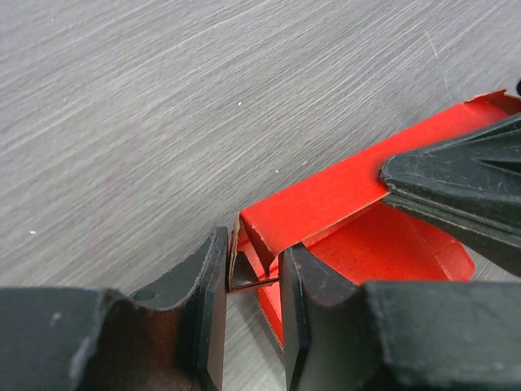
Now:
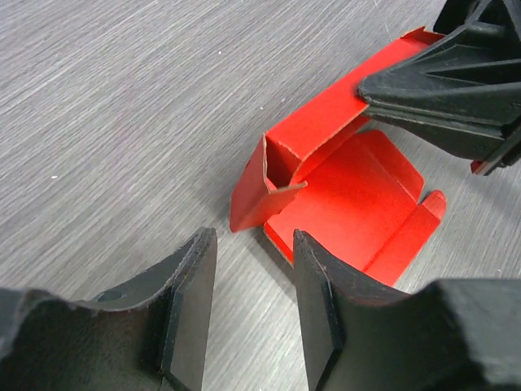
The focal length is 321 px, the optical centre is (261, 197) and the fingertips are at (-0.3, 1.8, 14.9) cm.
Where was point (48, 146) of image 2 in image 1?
[34, 197]
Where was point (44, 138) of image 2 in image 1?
[32, 188]
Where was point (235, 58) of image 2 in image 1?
[256, 110]
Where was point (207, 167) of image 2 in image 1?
[201, 237]
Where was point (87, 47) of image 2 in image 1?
[98, 92]
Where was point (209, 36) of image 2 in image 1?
[231, 84]
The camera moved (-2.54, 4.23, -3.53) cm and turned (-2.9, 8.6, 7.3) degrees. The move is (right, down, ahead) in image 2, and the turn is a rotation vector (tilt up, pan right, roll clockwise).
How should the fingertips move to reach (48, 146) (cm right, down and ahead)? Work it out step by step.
Match in image 1: (34, 197)
Lens distortion: small
With the camera's turn undone = (34, 197) rotated by (2.9, -8.6, -7.3) degrees = (-46, 216)
Parallax in x = -46 - 48 = -94 px
Pixels from centre = -46 - 261 = -307 px
Depth = (focal length * move right - pixels from centre * move ahead) / parallax = (321 * (-2.54) - (-307) * (-3.53)) / (-94) = (-815.34 - 1083.71) / (-94) = -1899.05 / (-94) = 20.2 cm
Right of the camera: about -13.6 cm
Down from the camera: about -3.3 cm
Offset = (right, down, depth) - fingertips = (-13.6, -3.3, 20.2) - (-0.3, 1.8, 14.9) = (-13.3, -5.1, 5.3) cm
If I closed now, would that point be between the fingertips? no
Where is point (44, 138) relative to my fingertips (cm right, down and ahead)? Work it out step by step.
Match in image 1: (32, 188)
Lens distortion: small
With the camera's turn undone = (32, 188) rotated by (2.9, -8.6, -7.3) degrees = (-50, 206)
Parallax in x = -50 - 44 = -94 px
Pixels from centre = -50 - 261 = -311 px
Depth = (focal length * move right - pixels from centre * move ahead) / parallax = (321 * (-2.54) - (-311) * (-3.53)) / (-94) = (-815.34 - 1097.83) / (-94) = -1913.17 / (-94) = 20.4 cm
Right of the camera: about -14.0 cm
Down from the camera: about -3.8 cm
Offset = (right, down, depth) - fingertips = (-14.0, -3.8, 20.4) - (-0.3, 1.8, 14.9) = (-13.7, -5.6, 5.5) cm
If I closed now, would that point be between the fingertips? no
